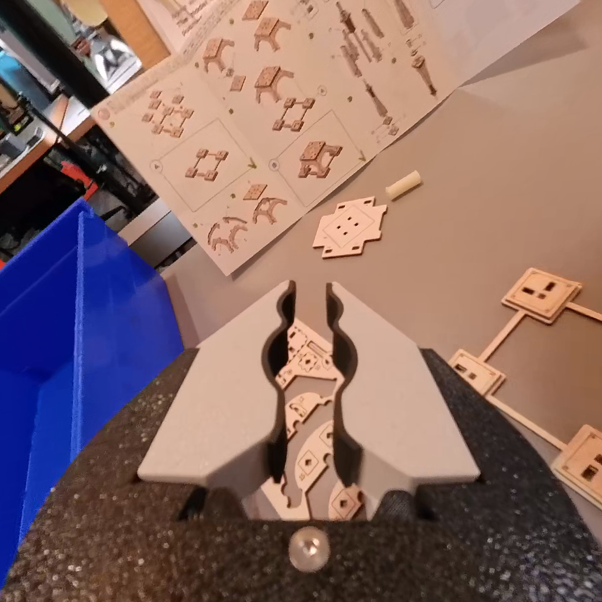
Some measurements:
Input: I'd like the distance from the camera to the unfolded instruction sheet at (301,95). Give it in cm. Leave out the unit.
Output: 28.6
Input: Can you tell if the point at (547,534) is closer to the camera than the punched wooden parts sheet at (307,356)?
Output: yes
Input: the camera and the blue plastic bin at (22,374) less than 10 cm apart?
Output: no
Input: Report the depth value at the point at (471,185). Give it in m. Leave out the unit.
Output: 0.231
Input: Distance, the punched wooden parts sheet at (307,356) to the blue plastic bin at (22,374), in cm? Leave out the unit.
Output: 34.1
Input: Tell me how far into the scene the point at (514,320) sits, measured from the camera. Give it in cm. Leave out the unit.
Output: 16.6
